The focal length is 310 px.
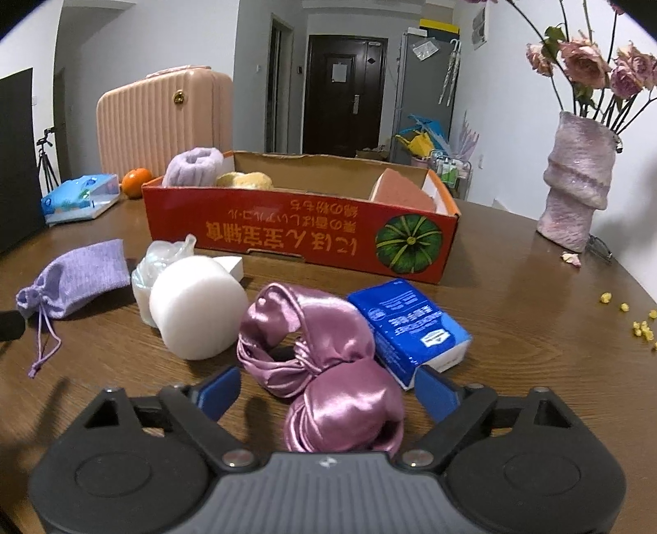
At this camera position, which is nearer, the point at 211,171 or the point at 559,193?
the point at 211,171

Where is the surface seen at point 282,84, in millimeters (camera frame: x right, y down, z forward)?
(-609, -2730, 3222)

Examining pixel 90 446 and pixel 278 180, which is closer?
pixel 90 446

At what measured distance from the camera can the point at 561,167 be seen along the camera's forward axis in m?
0.37

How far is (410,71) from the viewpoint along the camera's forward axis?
7.260 feet

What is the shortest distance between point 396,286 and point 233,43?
2.94 metres

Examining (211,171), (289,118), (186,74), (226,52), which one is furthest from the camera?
(289,118)

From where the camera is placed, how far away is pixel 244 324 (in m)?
0.17

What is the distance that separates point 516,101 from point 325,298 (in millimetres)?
1538

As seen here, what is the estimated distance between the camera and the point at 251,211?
0.27 metres

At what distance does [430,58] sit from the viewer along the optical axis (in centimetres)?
208.8

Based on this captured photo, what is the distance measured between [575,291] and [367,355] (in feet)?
1.10

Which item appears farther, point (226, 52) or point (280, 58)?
point (280, 58)

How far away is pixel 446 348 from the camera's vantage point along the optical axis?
0.17 meters

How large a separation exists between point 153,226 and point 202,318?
20.9 centimetres

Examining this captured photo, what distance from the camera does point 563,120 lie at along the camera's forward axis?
13.33 inches

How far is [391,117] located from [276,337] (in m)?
4.82

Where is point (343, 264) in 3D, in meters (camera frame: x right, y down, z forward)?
(0.013, -0.030, 0.285)

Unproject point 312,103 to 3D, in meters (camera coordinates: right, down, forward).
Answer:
(-0.262, -2.991, 4.062)

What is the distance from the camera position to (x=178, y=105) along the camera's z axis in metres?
0.43

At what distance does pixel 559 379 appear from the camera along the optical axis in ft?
0.60

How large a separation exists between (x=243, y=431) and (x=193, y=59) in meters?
3.19

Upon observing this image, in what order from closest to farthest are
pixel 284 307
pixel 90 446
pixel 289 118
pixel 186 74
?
pixel 90 446, pixel 284 307, pixel 186 74, pixel 289 118
